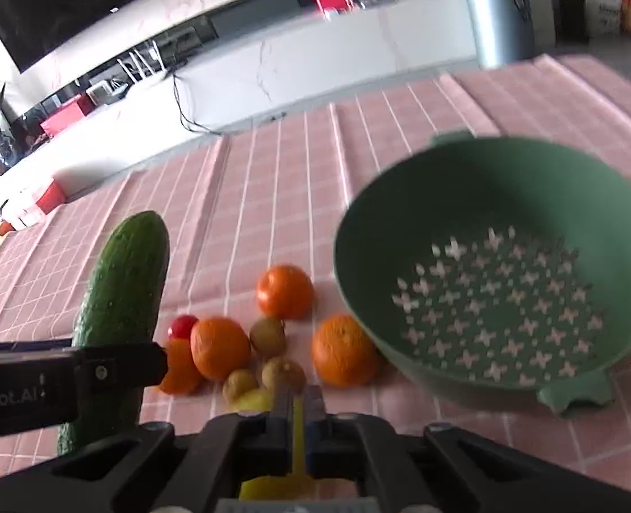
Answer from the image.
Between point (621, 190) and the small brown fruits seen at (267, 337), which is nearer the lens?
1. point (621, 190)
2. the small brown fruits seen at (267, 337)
1
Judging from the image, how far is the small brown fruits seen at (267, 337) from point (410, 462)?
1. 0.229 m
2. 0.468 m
1
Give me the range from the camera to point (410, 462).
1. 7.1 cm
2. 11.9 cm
1
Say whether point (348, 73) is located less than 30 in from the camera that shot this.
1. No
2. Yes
1
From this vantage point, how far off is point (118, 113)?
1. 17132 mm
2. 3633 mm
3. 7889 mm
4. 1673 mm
4
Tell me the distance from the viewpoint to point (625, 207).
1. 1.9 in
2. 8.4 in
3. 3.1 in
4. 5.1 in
2
